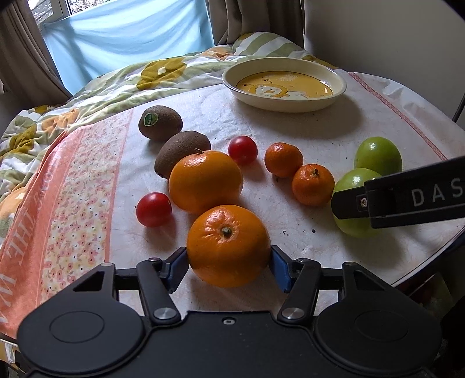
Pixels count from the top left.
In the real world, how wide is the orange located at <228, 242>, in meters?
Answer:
0.053m
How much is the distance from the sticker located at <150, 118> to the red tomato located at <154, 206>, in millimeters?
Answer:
133mm
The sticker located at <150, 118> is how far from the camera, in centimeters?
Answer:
24.8cm
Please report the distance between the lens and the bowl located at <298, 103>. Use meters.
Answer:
0.240m
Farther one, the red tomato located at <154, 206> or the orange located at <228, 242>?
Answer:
The red tomato
